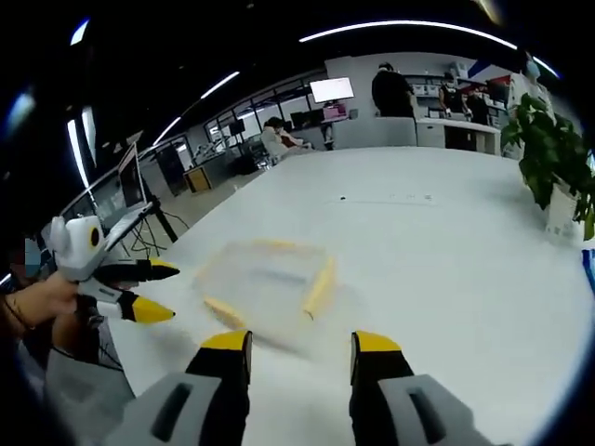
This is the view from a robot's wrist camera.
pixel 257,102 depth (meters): 4.16
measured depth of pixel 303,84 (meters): 3.64
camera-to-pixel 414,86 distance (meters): 2.70
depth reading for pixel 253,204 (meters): 0.59
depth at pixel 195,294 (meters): 0.33
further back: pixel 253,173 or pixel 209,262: pixel 253,173
